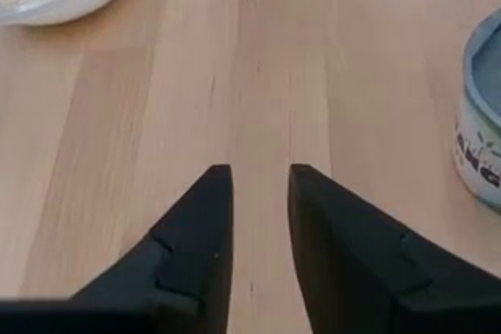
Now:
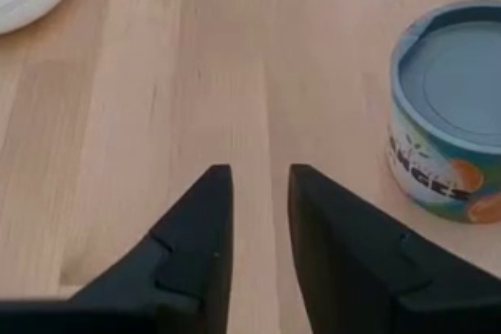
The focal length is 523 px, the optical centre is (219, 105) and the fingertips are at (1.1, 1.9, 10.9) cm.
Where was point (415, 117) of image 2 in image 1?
[489, 114]
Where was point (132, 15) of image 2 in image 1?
[190, 7]
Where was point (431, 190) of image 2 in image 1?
out of view
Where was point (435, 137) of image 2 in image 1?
out of view
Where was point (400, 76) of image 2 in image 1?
[474, 71]
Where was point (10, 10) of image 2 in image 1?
out of view
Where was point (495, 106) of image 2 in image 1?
out of view
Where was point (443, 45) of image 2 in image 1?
out of view
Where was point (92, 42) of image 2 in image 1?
[151, 33]
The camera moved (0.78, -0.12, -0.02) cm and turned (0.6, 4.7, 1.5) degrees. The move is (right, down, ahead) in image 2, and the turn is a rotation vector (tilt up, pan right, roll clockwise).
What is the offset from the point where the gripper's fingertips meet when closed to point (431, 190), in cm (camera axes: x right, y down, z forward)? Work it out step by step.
Same point in image 1: out of view, so can't triangulate
Depth by eye ≈ 19.4 cm
Right of the camera = (x - centre x) × depth / focal length = (431 - 219) × 19.4 / 523 = 7.9 cm
Down from the camera = (y - centre y) × depth / focal length = (190 - 105) × 19.4 / 523 = 3.2 cm
Offset = (right, down, depth) - fingertips = (7.9, 3.2, 19.4) - (1.1, 1.9, 10.9) = (6.8, 1.3, 8.5) cm
Between the fingers? no
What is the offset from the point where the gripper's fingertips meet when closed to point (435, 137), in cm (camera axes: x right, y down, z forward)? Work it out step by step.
Same point in image 1: out of view, so can't triangulate
Depth by eye ≈ 16.7 cm
Right of the camera = (x - centre x) × depth / focal length = (435 - 219) × 16.7 / 523 = 6.9 cm
Down from the camera = (y - centre y) × depth / focal length = (137 - 105) × 16.7 / 523 = 1.0 cm
Offset = (right, down, depth) - fingertips = (6.9, 1.0, 16.7) - (1.1, 1.9, 10.9) = (5.8, -0.9, 5.8) cm
Between the fingers? no
